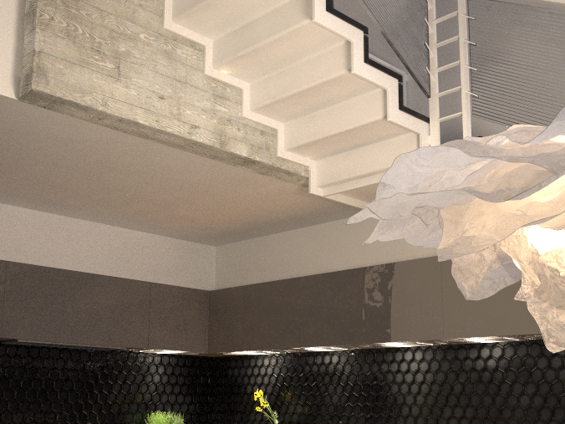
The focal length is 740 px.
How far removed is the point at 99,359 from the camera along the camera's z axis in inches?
225

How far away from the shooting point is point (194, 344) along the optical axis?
19.6 ft

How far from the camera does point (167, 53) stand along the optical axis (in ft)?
13.3

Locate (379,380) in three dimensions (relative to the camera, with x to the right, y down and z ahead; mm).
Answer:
(687, 1202, 5242)

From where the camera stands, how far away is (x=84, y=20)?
3.70 meters

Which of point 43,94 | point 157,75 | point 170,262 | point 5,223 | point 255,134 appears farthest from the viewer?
point 170,262

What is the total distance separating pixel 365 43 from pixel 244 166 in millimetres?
1081

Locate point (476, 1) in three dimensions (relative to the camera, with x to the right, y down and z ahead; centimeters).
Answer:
(105, -113, 416)

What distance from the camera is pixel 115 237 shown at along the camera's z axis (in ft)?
19.8

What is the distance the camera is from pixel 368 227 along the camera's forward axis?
5607mm

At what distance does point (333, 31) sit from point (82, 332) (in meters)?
2.87

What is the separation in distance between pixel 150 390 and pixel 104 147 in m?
2.57

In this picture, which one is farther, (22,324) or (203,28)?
(22,324)

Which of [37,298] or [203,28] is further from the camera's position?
[37,298]

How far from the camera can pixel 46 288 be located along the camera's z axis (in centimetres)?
512

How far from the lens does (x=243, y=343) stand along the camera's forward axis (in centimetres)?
579

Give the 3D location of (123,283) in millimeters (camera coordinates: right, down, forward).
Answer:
(-1220, 543, 5593)

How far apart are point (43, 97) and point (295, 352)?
3.13 meters

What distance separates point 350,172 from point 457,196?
9.39 ft

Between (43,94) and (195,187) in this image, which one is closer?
(43,94)

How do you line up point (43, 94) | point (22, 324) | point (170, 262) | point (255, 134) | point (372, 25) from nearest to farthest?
point (43, 94), point (255, 134), point (22, 324), point (372, 25), point (170, 262)

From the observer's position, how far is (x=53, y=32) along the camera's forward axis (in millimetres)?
3553

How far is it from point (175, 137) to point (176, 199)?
127 centimetres
